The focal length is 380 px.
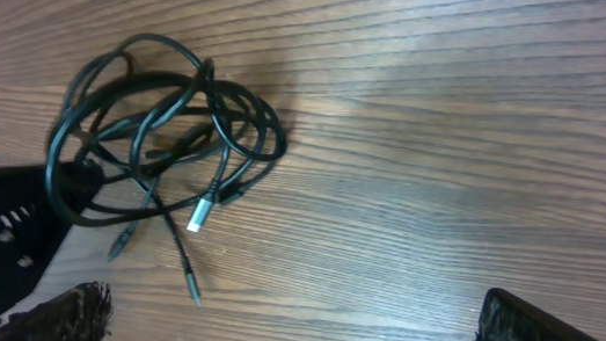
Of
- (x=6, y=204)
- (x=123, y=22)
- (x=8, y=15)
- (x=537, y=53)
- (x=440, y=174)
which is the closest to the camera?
(x=6, y=204)

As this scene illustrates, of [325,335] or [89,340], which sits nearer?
[89,340]

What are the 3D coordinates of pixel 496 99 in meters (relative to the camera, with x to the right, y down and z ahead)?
(0.112, -0.041, 0.218)

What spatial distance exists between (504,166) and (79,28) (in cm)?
33.9

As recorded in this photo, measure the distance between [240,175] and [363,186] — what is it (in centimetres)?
9.5

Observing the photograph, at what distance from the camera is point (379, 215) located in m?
0.264

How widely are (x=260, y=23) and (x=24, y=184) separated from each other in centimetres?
16.9

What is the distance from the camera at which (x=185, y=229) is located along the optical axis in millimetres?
330

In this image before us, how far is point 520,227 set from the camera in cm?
23.4

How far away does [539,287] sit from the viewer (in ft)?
0.789

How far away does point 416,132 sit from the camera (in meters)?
0.239

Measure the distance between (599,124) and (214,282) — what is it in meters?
0.301

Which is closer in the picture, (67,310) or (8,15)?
(67,310)

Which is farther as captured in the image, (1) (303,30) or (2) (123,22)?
(2) (123,22)

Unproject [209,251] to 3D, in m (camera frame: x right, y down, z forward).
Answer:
(-0.082, 0.070, 0.328)

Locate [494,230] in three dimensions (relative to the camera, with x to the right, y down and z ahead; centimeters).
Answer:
(12.2, 3.8, 24.0)

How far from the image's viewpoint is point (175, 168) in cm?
31.5

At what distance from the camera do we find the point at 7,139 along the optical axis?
1.249 feet

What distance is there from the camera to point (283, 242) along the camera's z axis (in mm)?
299

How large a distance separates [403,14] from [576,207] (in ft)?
0.498

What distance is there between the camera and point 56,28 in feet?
1.036

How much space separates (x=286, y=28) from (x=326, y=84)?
45 millimetres

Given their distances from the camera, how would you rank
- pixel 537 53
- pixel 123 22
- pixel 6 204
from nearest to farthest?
pixel 6 204
pixel 537 53
pixel 123 22
